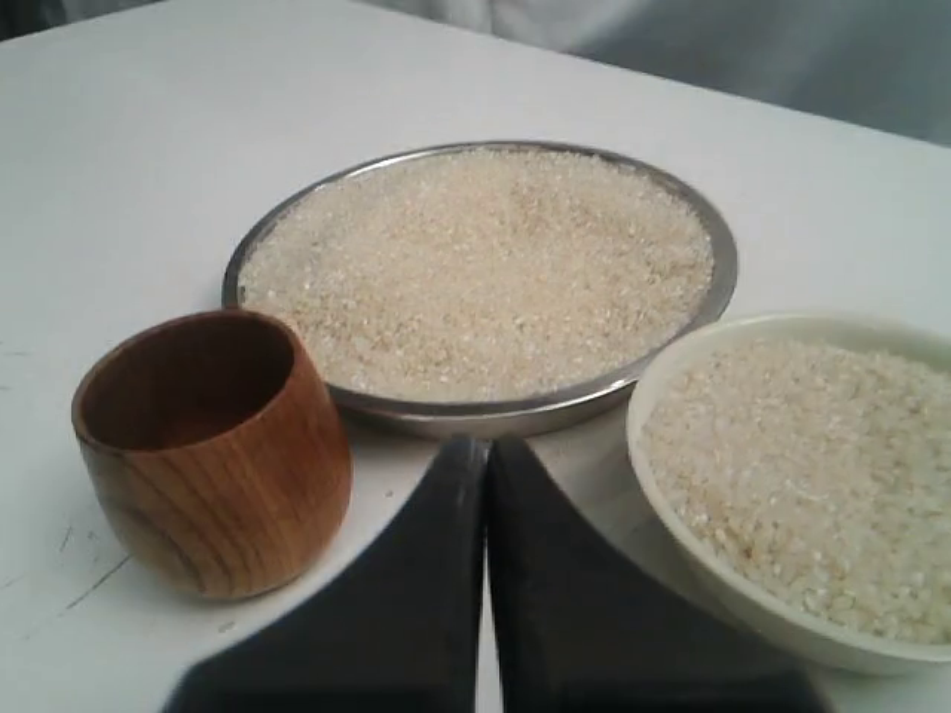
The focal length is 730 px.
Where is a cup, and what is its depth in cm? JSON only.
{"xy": [208, 444], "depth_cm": 19.4}
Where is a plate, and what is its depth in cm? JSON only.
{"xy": [712, 306], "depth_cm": 29.8}
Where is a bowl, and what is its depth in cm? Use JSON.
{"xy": [699, 568], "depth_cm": 19.7}
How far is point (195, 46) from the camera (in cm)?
76.3
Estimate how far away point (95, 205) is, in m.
0.488
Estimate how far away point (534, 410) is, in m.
0.257
